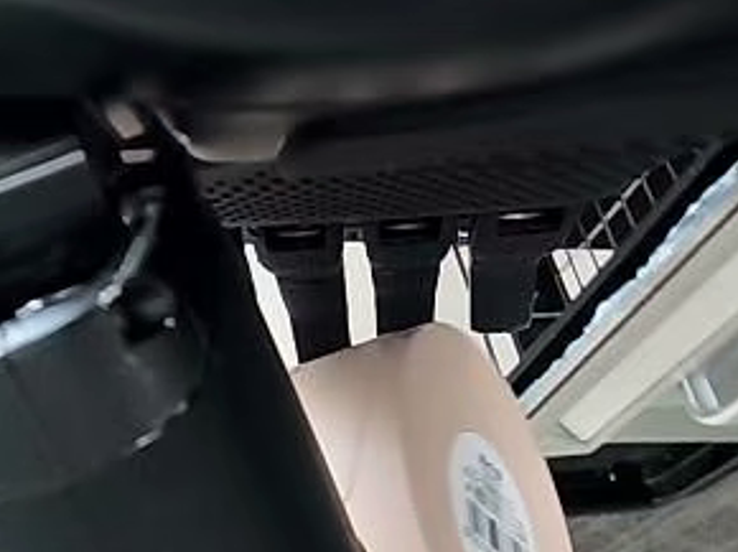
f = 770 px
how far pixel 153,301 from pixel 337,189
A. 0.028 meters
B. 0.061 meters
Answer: A. 0.028 meters
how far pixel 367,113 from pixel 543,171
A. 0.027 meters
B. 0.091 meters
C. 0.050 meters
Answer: A. 0.027 meters
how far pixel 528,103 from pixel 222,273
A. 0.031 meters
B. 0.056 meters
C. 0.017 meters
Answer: A. 0.031 meters
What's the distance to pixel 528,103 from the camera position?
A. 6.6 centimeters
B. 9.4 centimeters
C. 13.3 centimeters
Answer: A. 6.6 centimeters
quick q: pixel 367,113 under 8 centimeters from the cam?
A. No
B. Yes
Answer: B. Yes
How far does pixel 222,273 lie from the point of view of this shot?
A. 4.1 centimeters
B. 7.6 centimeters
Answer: B. 7.6 centimeters
